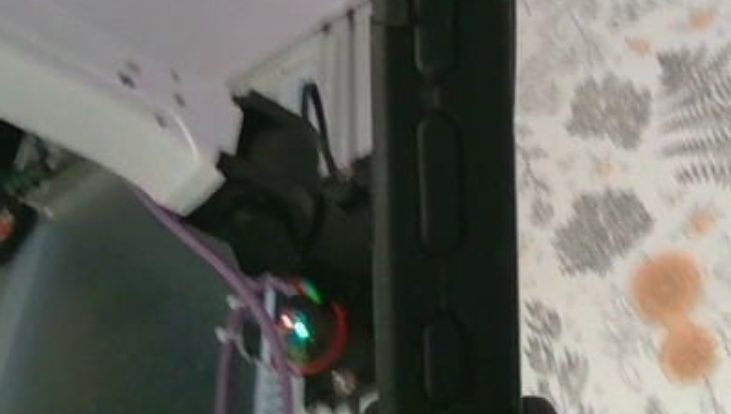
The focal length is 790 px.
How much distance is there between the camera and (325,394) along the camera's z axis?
51.0 centimetres

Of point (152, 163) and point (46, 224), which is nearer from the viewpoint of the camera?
point (152, 163)

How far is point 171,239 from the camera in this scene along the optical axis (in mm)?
743

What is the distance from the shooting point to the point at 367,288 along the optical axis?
527 mm

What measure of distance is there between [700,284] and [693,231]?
3.3cm

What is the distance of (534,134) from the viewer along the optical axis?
1.746 ft

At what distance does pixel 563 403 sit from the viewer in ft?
1.37

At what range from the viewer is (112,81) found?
41.7 centimetres

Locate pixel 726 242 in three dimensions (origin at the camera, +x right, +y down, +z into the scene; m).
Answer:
(0.193, 0.019, 0.403)

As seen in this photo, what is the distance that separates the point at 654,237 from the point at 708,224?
0.03 m

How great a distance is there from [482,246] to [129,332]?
684 millimetres

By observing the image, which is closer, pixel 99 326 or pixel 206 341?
pixel 206 341

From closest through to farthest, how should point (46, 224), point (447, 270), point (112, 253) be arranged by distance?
point (447, 270) → point (112, 253) → point (46, 224)

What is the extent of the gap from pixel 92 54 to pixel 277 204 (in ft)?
0.41

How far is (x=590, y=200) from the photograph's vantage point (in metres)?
0.47

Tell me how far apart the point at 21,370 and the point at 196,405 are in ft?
0.90

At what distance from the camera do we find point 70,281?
81.8 centimetres

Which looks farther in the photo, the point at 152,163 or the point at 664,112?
the point at 664,112

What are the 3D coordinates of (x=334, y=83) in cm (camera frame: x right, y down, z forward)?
(-2.6, -11.3, 71.7)

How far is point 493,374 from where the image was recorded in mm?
63

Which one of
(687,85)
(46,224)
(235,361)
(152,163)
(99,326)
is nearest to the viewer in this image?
(152,163)

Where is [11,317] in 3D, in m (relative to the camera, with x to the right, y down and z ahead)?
(-0.358, 0.112, 0.852)

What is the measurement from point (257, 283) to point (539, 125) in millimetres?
231
